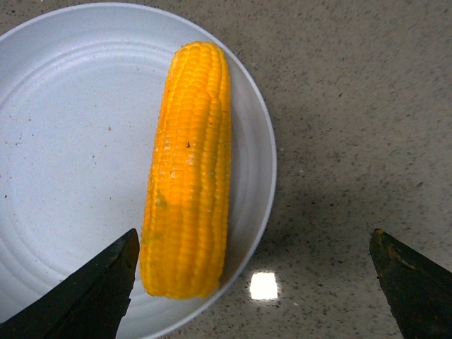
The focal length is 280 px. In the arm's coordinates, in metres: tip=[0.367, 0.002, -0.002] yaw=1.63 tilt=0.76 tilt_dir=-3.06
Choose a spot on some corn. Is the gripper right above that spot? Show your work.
Corn: at (184, 233)
Where the gripper would land: (241, 237)
Error right in the image ~ -0.030 m
Error up in the image ~ 0.001 m
Image right, in the arm's axes = (cos(yaw), sin(yaw)) = (cos(1.63), sin(1.63)) = (-0.059, 0.998)
Image up, in the arm's axes = (-sin(yaw), cos(yaw)) = (-0.998, -0.059)
Move = error right * image right + error up * image up = -0.030 * (-0.059, 0.998) + 0.001 * (-0.998, -0.059) = (0.001, -0.030) m
Goal = tip + move = (0.367, 0.002) + (0.001, -0.030) = (0.368, -0.028) m
Length of the move = sqrt(0.001**2 + (-0.030)**2) = 0.030 m
Lined up (within 0.02 m)? 0.030 >= 0.02, so no
